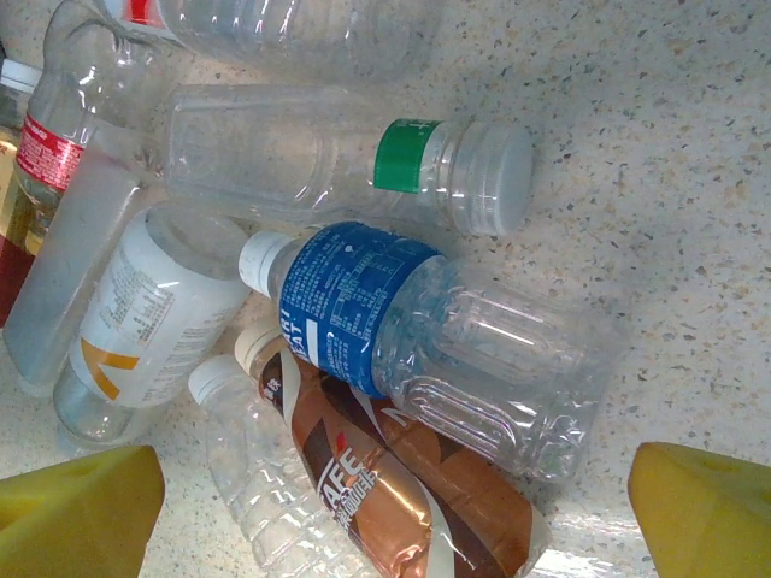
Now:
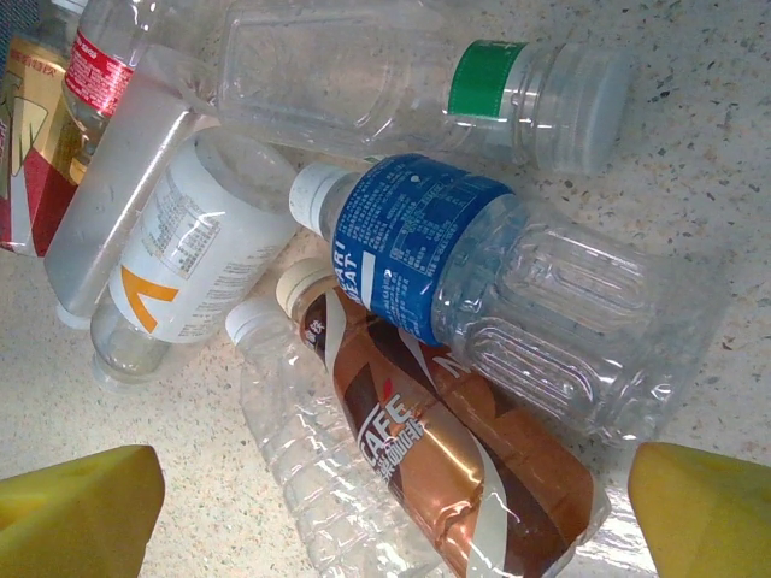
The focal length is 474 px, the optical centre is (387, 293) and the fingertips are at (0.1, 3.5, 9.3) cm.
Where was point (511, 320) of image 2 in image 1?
[440, 377]
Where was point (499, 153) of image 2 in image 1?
[425, 217]
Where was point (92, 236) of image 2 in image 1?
[50, 308]
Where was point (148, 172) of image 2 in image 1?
[103, 245]
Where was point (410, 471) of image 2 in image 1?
[365, 520]
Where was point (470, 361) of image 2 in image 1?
[411, 413]
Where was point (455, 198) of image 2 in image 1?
[385, 266]
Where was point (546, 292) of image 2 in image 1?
[468, 349]
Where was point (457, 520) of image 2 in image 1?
[411, 564]
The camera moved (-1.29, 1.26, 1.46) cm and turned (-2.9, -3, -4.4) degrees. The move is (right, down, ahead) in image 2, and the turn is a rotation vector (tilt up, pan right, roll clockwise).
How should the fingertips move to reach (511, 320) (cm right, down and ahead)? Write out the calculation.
Same point in image 1: (440, 377)
Lens distortion: small
Corrected for the turn = (440, 377) rotated by (2.9, 3, 4.4) degrees = (459, 358)
Parallax in x = 459 − 511 = -52 px
Pixels from centre = 459 − 387 = 72 px
Depth = (focal length × move right − pixels from centre × move ahead) / parallax = (474 × (-1.29) − 72 × 1.46) / (-52) = (-611.46 − 105.12) / (-52) = -716.58 / (-52) = 13.8 cm
Right of the camera = (x − centre x) × depth / focal length = (511 − 387) × 13.8 / 474 = 3.6 cm
Down from the camera = (y − centre y) × depth / focal length = (320 − 293) × 13.8 / 474 = 0.8 cm
From the fingertips = (right, down, depth) − fingertips = (3.6, 0.8, 13.8) − (0.1, 3.5, 9.3) = (3.5, -2.7, 4.5) cm
Between the fingers? no
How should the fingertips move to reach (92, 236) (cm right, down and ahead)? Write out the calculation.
Same point in image 1: (50, 308)
Lens distortion: small
Corrected for the turn = (50, 308) rotated by (2.9, 3, 4.4) degrees = (86, 260)
Parallax in y = 260 − 236 = 24 px
Pixels from centre = 260 − 293 = -33 px
Depth = (focal length × move down − pixels from centre × move ahead) / parallax = (474 × 1.26 − (-33) × 1.46) / 24 = (597.24 − (-48.18)) / 24 = 645.42 / 24 = 26.9 cm
Right of the camera ≈ -17.0 cm
Down from the camera ≈ -3.3 cm
From the fingertips = (right, down, depth) − fingertips = (-17.0, -3.3, 26.9) − (0.1, 3.5, 9.3) = (-17.1, -6.8, 17.6) cm
Between the fingers? no
